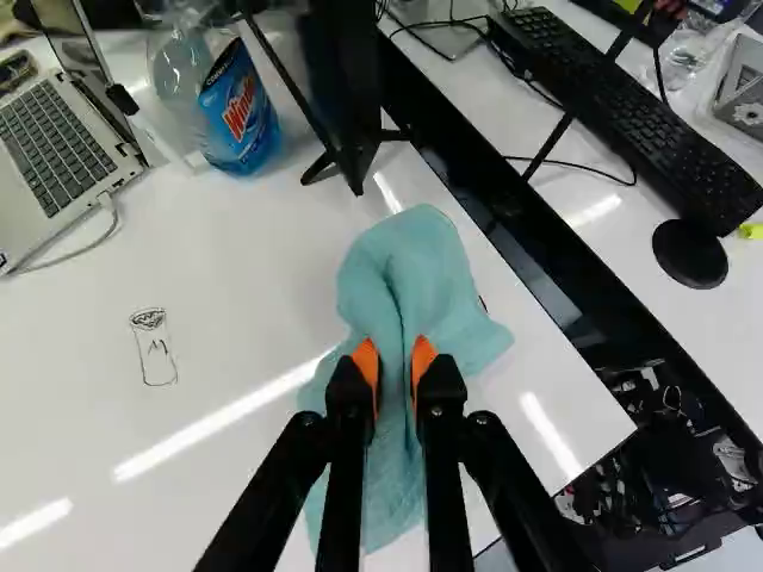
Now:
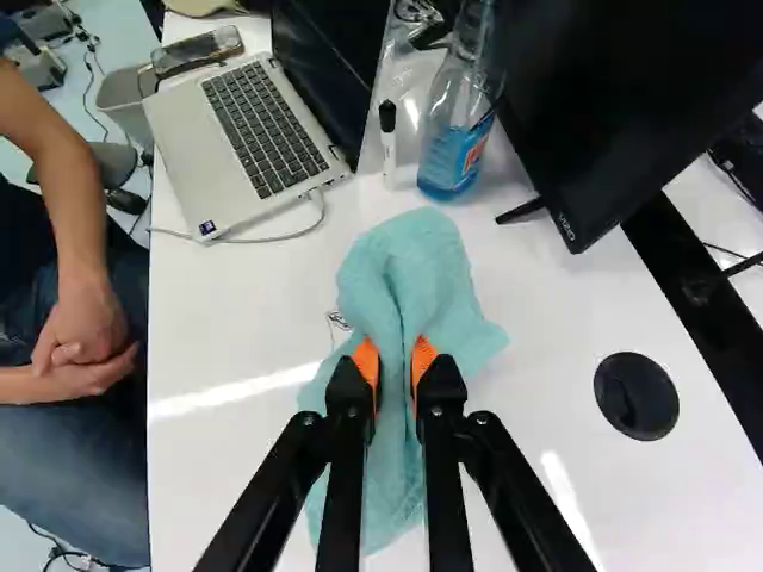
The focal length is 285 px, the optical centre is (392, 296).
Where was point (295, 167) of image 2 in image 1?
[82, 176]
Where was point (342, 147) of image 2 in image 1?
[133, 143]
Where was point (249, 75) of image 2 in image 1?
[37, 95]
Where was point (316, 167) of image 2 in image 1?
[104, 170]
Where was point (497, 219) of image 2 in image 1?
[302, 180]
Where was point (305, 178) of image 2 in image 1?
[93, 184]
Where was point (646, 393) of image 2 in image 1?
hidden
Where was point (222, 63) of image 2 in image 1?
[14, 91]
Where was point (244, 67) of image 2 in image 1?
[33, 88]
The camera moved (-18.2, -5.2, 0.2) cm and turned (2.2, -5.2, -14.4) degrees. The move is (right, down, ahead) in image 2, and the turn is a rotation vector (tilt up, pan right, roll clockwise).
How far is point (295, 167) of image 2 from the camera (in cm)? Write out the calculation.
In image 1: (82, 176)
Lens distortion: too large to triangulate
Depth by eye ~ 39.2 cm
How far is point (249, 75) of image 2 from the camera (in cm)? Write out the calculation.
In image 1: (37, 95)
Lens distortion: too large to triangulate
Depth by eye ~ 46.1 cm
